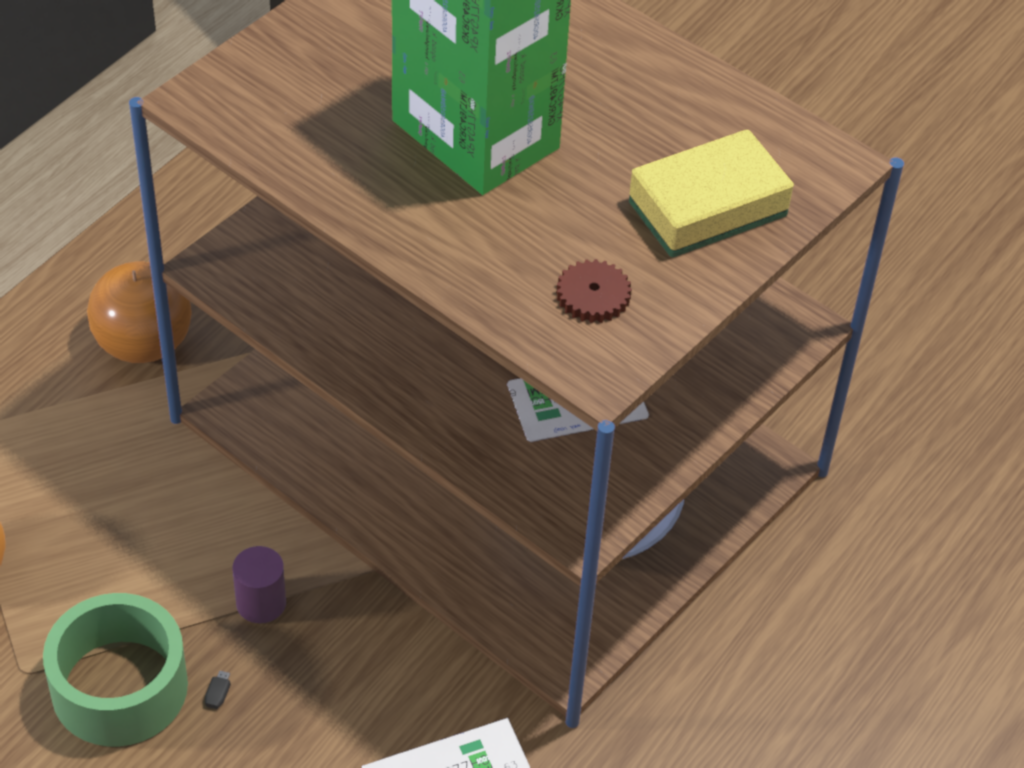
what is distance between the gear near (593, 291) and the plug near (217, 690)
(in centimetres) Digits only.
42

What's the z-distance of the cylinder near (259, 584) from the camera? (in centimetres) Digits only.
155

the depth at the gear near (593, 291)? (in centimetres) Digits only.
134

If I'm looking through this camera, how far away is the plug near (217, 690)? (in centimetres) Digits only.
154

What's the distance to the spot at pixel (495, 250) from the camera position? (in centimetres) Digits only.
137

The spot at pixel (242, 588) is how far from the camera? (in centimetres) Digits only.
156

